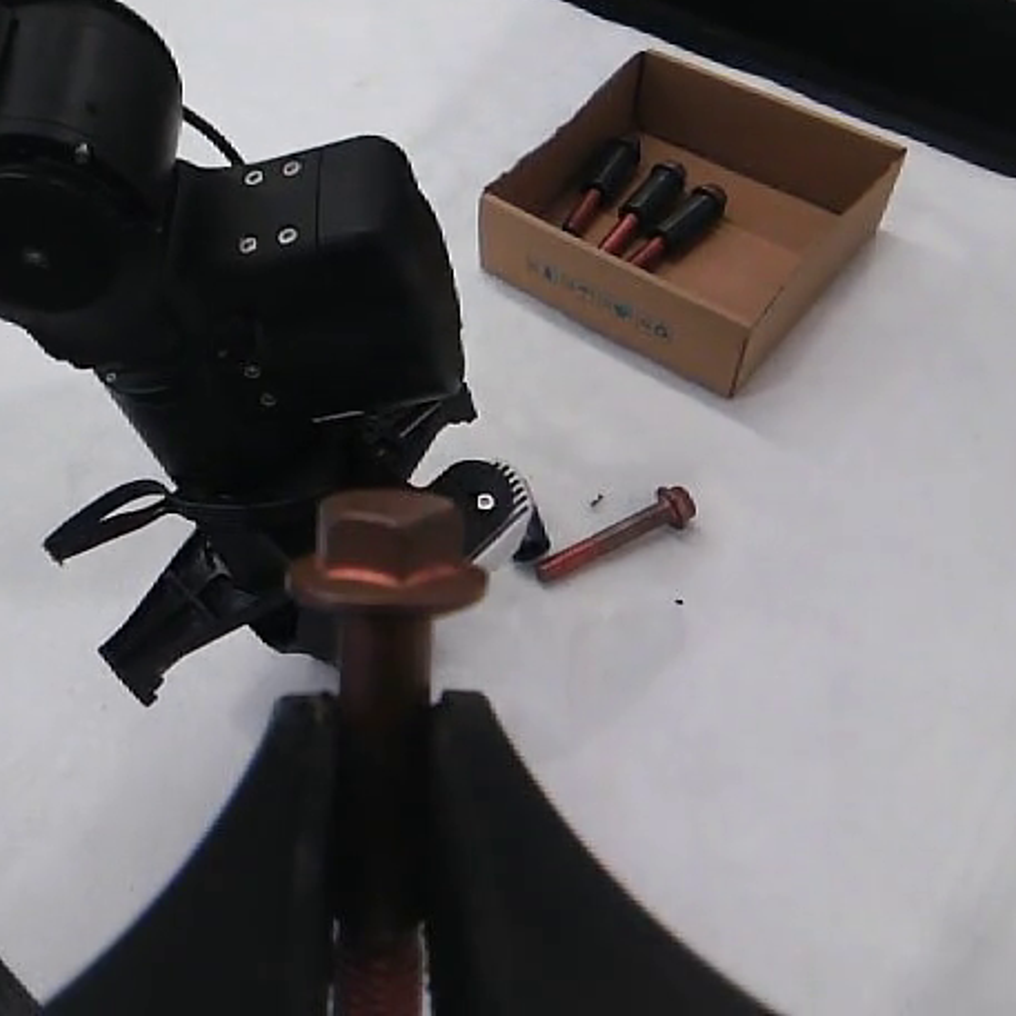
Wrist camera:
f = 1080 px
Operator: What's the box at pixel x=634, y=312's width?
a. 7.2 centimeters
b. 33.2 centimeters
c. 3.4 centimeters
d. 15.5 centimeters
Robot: d
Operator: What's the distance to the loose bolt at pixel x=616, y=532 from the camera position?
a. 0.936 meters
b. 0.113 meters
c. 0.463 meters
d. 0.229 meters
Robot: c
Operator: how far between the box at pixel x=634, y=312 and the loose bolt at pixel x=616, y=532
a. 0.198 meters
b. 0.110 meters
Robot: b
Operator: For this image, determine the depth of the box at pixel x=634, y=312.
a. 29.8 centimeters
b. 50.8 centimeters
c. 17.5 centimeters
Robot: b
